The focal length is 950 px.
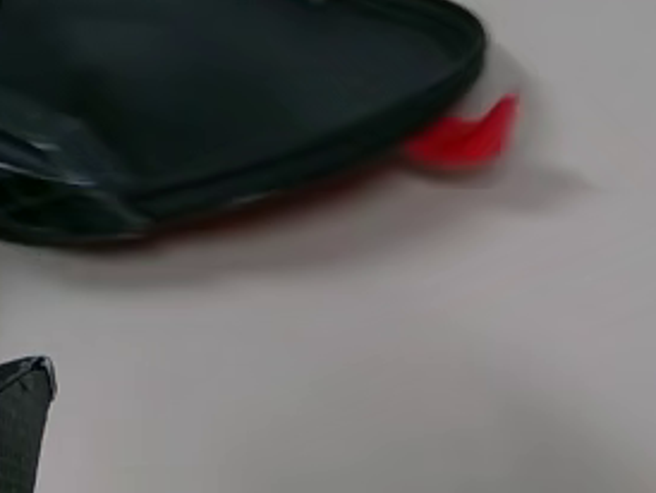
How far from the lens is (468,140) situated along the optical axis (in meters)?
0.297

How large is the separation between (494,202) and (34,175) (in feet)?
0.446

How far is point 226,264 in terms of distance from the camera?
278 millimetres

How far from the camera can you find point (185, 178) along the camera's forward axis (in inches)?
10.25

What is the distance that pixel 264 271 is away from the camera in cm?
27.5

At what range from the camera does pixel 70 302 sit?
27.2 cm

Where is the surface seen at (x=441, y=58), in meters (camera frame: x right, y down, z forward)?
(0.036, -0.059, 0.306)

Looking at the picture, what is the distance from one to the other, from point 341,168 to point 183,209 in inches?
1.90

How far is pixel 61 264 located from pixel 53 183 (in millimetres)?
40

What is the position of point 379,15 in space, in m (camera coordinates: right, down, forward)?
(0.017, -0.079, 0.330)

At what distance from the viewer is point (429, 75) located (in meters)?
0.297

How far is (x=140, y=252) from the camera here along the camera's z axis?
0.285 meters

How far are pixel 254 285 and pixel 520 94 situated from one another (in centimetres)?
12.7

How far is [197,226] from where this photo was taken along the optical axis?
291 millimetres

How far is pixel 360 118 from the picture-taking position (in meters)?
0.279

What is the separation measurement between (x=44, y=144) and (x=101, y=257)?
0.141 feet

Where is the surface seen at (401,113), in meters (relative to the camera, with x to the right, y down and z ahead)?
(0.021, -0.039, 0.284)
